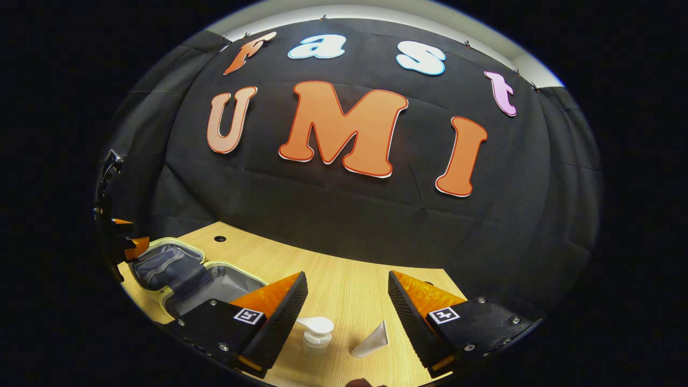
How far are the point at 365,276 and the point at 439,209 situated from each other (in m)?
0.377

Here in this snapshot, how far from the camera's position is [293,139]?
0.526 metres

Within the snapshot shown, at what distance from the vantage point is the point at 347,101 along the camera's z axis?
17.86 inches

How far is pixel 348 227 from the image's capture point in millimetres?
623

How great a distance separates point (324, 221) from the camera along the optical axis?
62.8 cm

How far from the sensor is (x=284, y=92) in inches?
18.22

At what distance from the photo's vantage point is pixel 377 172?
0.530m

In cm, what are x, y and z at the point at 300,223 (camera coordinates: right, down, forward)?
(-15.1, 5.7, 64.8)

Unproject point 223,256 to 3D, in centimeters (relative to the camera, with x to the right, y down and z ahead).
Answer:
(-43.4, 19.4, 52.9)

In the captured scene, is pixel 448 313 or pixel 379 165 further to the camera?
pixel 379 165

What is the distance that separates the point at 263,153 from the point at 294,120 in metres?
0.174

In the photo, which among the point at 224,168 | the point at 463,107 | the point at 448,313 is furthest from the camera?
the point at 224,168

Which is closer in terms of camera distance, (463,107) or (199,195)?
(463,107)

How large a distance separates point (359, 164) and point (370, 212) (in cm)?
18.3

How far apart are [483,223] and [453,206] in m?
0.188

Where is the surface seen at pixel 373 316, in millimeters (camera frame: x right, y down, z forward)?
(91, 337, 405)

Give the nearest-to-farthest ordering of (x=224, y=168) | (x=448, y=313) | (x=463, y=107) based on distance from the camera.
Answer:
(x=448, y=313) < (x=463, y=107) < (x=224, y=168)

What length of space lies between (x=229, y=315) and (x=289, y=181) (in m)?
0.569

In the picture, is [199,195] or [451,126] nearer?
[451,126]

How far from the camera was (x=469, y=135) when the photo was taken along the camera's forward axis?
1.399 feet

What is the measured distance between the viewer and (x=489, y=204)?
0.506 m

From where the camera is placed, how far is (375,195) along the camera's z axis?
56.3cm

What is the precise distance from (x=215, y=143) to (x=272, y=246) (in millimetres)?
561
